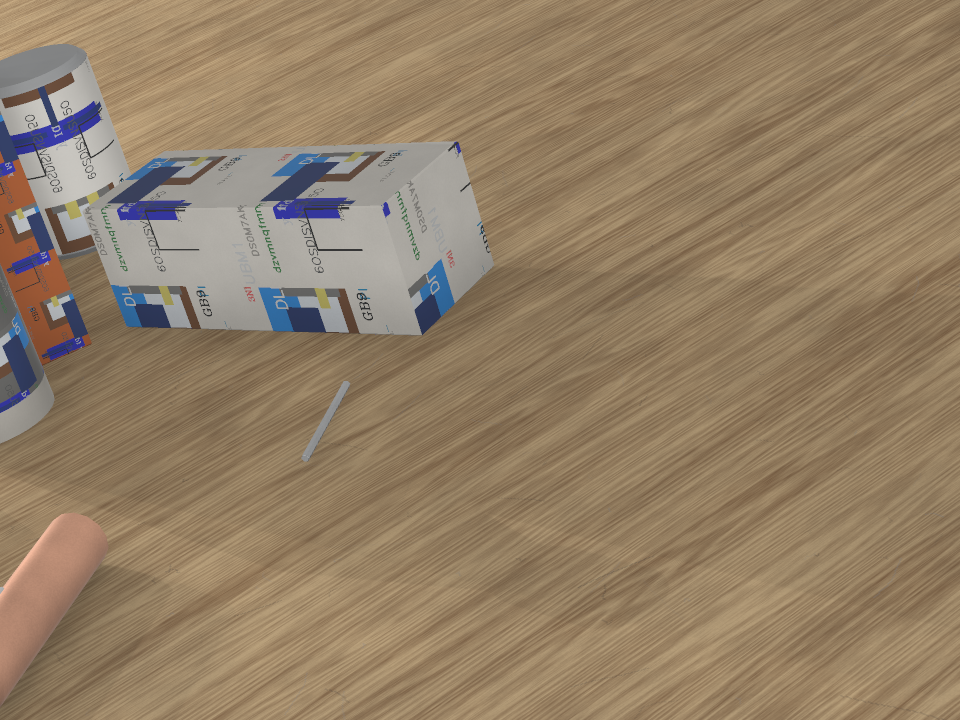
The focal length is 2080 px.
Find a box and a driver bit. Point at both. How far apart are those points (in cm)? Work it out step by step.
Box: pixel (293, 238), depth ~ 101.4 cm
Driver bit: pixel (325, 421), depth ~ 94.5 cm
Gap across the image ~ 9.0 cm
Depth gap = 101.4 - 94.5 = 6.9 cm
Straight-line distance = sqrt(gap across the image**2 + depth gap**2) = sqrt(9.0**2 + 6.9**2) = 11.3 cm
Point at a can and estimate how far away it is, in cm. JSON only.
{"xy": [61, 139], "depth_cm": 119.4}
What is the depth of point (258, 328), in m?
1.060
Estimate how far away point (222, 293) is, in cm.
106.0
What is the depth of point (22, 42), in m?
1.705
